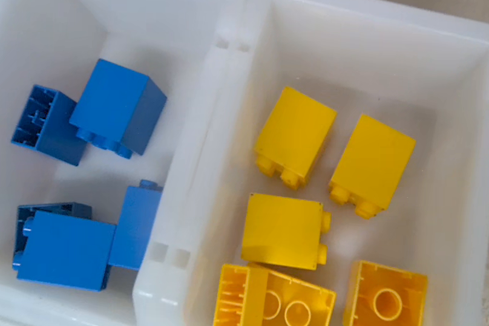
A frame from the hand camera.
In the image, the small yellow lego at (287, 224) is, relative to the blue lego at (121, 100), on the right.
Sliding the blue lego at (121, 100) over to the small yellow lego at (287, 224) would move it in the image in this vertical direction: down.
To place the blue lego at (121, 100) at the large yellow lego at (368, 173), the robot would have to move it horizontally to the right in the image.
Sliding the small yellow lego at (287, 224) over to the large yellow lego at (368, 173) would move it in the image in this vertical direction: up.
